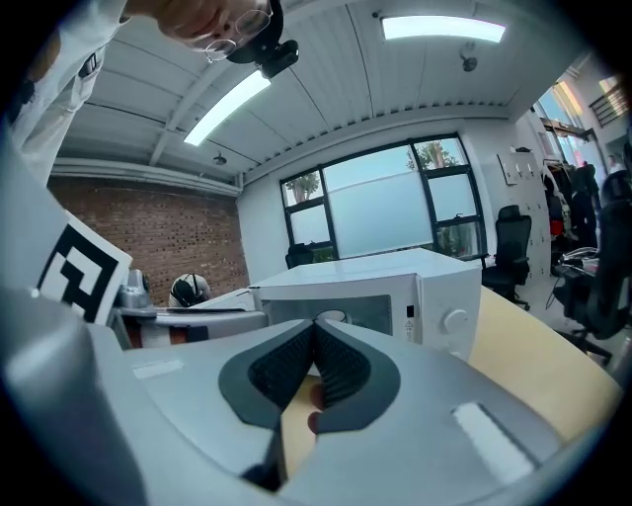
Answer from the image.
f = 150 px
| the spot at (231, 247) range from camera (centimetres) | 301 |
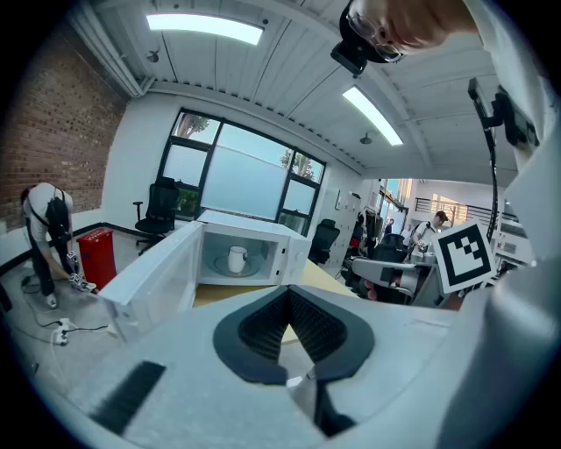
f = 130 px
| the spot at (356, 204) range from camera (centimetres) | 297 |
